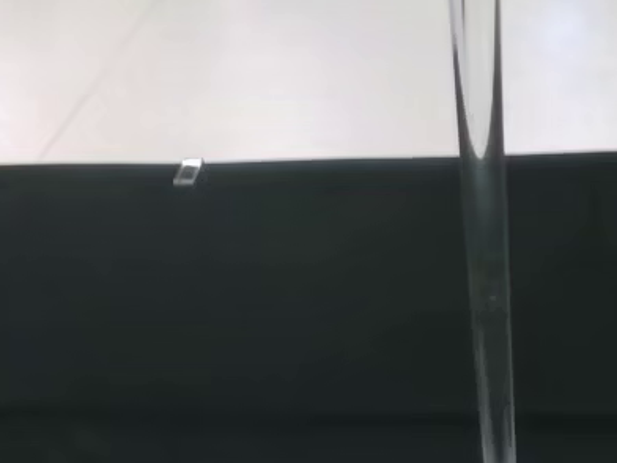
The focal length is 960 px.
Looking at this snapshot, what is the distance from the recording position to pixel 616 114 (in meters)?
2.592

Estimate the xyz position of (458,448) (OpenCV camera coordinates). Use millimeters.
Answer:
(84, 122, 535)

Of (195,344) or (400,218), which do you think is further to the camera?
(400,218)

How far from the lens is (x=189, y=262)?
28.68 inches

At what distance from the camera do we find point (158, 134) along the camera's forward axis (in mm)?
2674

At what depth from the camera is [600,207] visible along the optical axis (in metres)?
0.744

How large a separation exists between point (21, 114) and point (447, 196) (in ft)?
7.535

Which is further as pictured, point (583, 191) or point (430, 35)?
point (430, 35)

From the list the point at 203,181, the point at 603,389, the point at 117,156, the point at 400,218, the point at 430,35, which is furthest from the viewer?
the point at 430,35

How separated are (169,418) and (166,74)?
2559 millimetres

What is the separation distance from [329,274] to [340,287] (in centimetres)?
1.9

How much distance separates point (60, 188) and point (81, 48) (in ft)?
8.439

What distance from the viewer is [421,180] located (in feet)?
2.653

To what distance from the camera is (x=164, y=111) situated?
2808 millimetres

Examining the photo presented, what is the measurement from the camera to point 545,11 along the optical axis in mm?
3289

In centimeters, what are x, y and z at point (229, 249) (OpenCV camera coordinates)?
(-6.1, 1.4, 73.9)

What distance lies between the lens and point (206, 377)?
60.7 centimetres
